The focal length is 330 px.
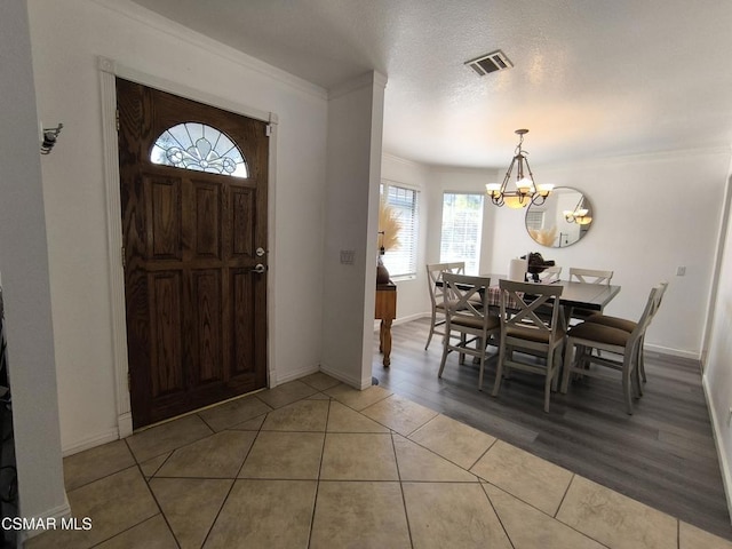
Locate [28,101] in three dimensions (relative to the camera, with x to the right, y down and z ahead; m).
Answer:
(-1.28, -0.65, 1.24)

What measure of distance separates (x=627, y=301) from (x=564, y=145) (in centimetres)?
224

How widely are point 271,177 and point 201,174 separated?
1.67 feet

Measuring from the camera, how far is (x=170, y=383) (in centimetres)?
220

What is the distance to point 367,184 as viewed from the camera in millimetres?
2594

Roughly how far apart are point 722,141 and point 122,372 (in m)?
5.93

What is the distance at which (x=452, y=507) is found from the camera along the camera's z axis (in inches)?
62.9

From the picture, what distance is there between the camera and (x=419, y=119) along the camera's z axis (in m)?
3.38

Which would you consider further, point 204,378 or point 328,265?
point 328,265

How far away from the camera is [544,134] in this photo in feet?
12.0

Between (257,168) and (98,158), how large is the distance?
95 centimetres

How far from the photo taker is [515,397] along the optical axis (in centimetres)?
280

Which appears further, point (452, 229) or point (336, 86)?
point (452, 229)

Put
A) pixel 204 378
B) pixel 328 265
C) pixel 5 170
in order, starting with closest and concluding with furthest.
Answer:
1. pixel 5 170
2. pixel 204 378
3. pixel 328 265

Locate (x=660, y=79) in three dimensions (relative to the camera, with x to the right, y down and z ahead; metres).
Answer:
(2.08, -1.38, 2.33)

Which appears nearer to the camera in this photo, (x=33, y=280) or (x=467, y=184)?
(x=33, y=280)

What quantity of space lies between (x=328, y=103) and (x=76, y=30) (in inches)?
66.1

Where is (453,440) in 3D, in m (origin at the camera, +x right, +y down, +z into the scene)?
(0.57, 1.08, 2.13)

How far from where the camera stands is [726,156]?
3.74 m

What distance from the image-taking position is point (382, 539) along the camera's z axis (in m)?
1.41

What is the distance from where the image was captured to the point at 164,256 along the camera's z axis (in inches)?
82.7

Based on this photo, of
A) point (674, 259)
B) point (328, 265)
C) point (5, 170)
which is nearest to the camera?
point (5, 170)

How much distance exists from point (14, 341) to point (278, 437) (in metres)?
1.38
